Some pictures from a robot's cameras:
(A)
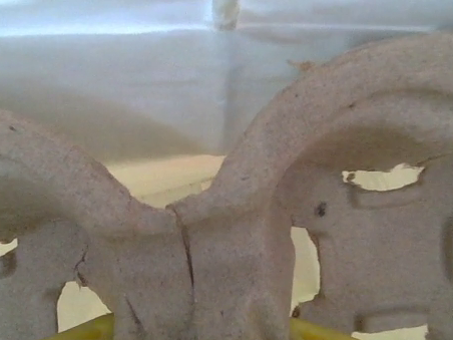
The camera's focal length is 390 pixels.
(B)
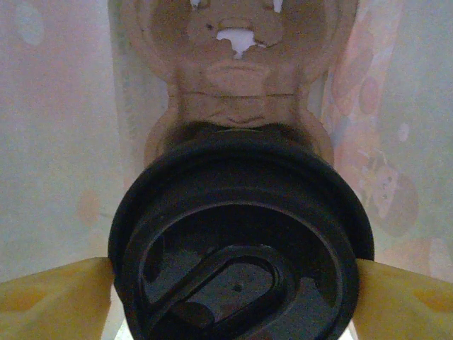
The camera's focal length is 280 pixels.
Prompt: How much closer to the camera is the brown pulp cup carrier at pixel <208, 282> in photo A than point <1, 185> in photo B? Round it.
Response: 13 cm

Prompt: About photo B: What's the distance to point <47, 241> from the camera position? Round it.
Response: Approximately 22 cm

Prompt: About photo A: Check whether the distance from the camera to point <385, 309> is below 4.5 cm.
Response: No

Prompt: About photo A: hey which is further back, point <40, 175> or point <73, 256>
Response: Point <73, 256>

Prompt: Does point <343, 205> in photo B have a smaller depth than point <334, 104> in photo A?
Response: No

